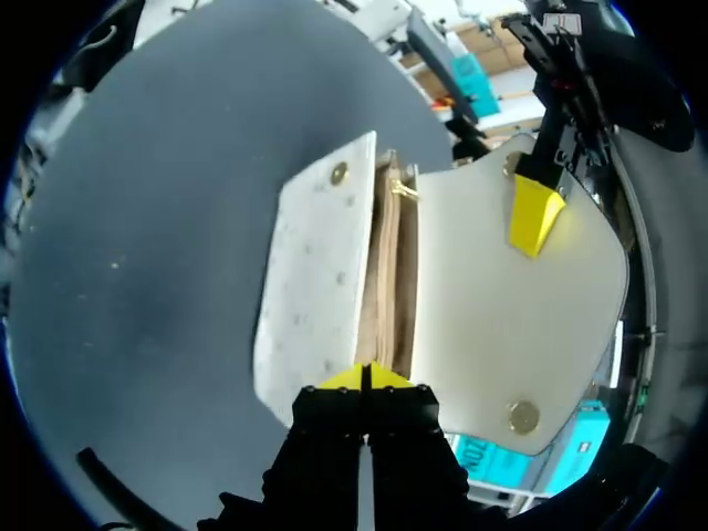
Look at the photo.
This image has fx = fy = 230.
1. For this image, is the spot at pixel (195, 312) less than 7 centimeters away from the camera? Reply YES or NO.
NO.
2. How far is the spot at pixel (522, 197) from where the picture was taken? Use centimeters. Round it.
Maybe 10 centimeters.
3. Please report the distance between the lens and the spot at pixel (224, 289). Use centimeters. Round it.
18 centimeters, roughly.
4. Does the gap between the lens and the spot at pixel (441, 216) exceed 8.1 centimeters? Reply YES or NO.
YES.
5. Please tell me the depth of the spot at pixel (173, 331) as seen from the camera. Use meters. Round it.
Roughly 0.15 meters from the viewpoint.
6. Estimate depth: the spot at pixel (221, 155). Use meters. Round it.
It's roughly 0.18 meters from the lens.
